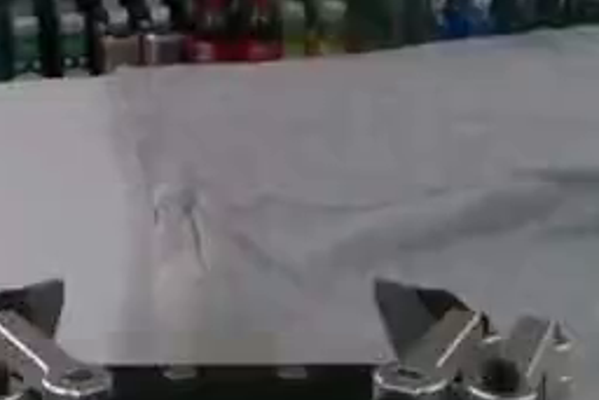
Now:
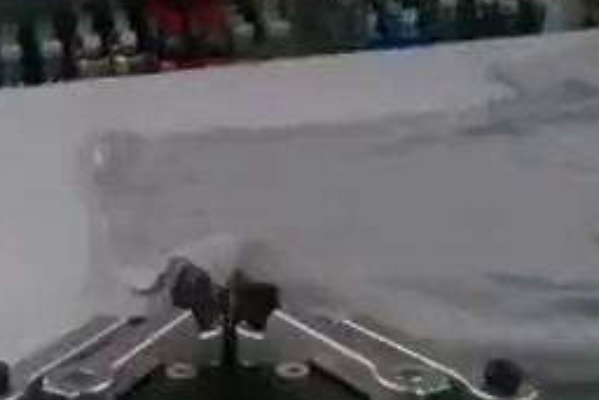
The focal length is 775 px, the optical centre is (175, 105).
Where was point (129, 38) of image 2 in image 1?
[161, 14]
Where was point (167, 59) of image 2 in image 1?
[204, 39]
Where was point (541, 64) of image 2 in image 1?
out of view
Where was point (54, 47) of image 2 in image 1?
[76, 22]
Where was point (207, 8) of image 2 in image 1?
out of view
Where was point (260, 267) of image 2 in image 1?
out of view
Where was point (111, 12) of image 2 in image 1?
out of view
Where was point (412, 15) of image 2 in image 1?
out of view
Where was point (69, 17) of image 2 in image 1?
out of view
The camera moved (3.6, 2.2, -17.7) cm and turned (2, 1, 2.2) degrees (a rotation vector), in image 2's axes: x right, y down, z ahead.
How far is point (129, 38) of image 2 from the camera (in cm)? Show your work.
Same point in image 1: (161, 14)
Lens distortion: small
Without the rotation = (161, 14) rotated by (-2, -1, -2.2) degrees = (145, 42)
Shift in x = 145 - 129 = 16 px
Pixels from centre = 145 - 175 = -30 px
Depth = (focal length · move right - pixels from centre · move ahead) / shift = (775 · 3.6 - (-30) · (-17.7)) / 16 = (2790 - 531) / 16 = 2259 / 16 = 141.2 cm
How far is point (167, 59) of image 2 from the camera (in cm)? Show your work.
Same point in image 1: (204, 39)
Lens distortion: small
Without the rotation = (204, 39) rotated by (-2, -1, -2.2) degrees = (188, 65)
Shift in x = 188 - 167 = 21 px
Pixels from centre = 188 - 175 = 13 px
Depth = (focal length · move right - pixels from centre · move ahead) / shift = (775 · 3.6 - 13 · (-17.7)) / 21 = (2790 - (-230.1)) / 21 = 3020.1 / 21 = 143.8 cm
